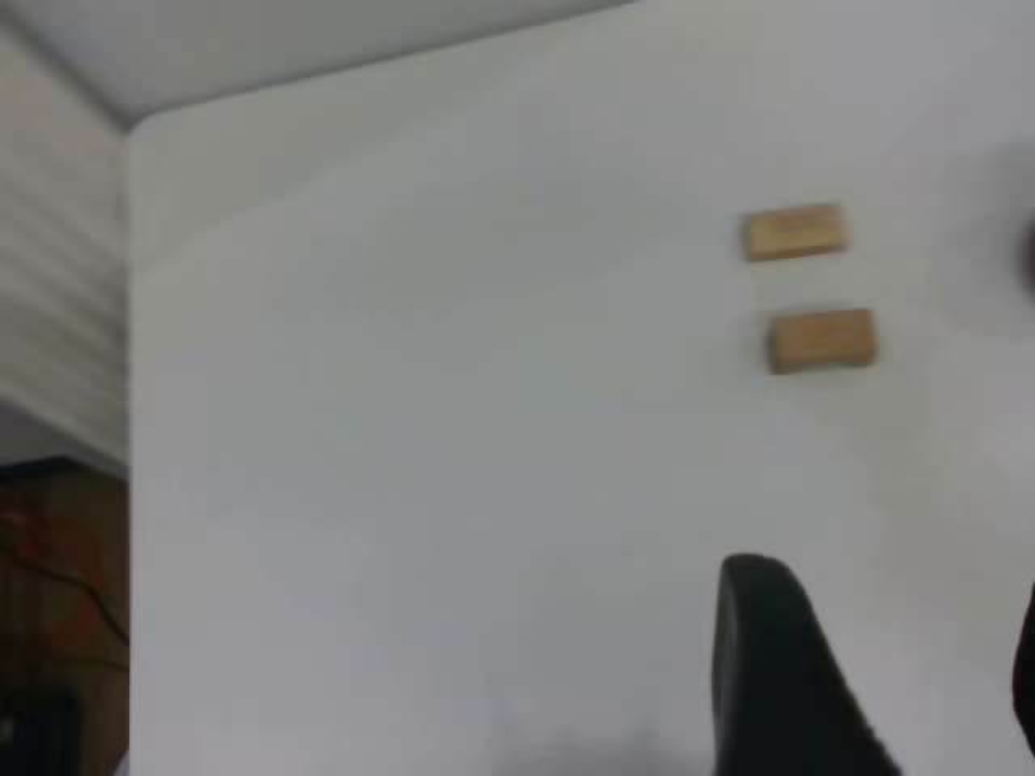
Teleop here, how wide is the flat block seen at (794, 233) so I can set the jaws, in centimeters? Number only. 3.2
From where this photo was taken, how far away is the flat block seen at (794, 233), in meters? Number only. 0.652
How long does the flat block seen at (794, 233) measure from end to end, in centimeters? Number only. 6.4
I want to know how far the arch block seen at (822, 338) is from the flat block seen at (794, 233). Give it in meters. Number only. 0.083
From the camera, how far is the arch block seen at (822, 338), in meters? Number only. 0.611
